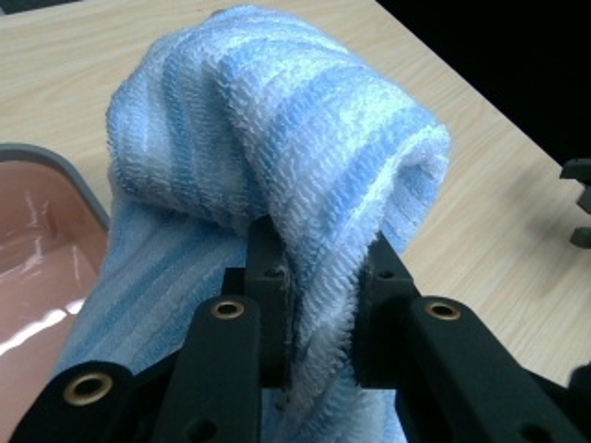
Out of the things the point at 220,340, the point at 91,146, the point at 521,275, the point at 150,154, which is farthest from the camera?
the point at 521,275

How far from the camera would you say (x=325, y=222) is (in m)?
0.08

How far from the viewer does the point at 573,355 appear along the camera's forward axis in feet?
1.27

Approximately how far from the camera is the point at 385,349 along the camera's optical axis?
3.08 inches

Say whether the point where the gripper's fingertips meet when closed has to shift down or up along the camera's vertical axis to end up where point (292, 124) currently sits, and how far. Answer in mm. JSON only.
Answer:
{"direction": "up", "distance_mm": 28}

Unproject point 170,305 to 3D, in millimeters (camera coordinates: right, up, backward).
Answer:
(-33, -22, -106)

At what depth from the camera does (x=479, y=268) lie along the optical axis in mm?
403

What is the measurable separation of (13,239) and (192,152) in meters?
0.23

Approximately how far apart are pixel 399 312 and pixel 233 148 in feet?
0.18

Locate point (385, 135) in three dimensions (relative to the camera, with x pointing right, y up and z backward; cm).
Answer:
(1.9, 1.8, -8.7)

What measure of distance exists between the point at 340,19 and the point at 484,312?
0.42 m

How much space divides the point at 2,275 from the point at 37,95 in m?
0.17

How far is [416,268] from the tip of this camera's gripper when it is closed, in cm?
28.8

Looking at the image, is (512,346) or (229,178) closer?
(229,178)

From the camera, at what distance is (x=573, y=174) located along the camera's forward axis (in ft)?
1.40

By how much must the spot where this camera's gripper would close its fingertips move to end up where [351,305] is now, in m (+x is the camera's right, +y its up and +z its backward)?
(0.008, -0.009, 0.032)

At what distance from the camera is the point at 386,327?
0.08 meters

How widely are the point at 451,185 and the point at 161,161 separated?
0.41m

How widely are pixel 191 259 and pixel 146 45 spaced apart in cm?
37.8

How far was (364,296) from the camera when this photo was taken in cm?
8.0

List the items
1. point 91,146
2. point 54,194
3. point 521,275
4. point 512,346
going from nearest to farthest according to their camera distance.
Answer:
point 54,194 → point 91,146 → point 512,346 → point 521,275

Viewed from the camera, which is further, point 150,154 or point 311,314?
point 150,154

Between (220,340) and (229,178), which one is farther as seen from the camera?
(229,178)

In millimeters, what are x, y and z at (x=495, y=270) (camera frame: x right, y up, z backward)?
(200, -49, -410)

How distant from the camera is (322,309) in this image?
0.08m

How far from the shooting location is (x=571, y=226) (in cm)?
48.3

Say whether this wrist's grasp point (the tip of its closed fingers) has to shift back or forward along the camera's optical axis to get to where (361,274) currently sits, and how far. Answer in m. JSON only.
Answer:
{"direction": "back", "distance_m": 0.031}
